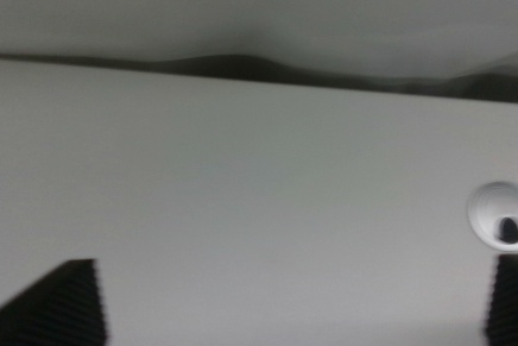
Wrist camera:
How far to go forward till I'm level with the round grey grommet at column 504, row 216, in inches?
Roughly 11.0in

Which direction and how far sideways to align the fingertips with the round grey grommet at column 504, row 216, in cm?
Right by 17.2cm

